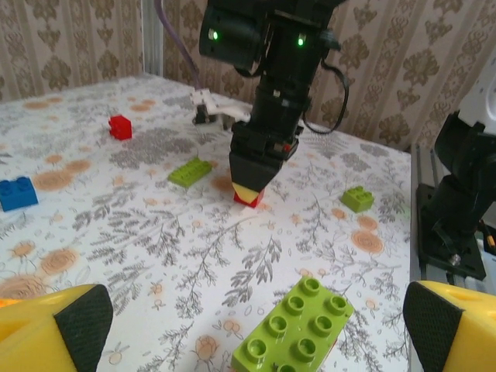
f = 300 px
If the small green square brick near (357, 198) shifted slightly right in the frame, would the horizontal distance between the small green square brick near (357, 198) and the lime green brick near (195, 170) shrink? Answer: no
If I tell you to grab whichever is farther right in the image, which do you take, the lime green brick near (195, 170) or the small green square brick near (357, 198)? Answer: the small green square brick
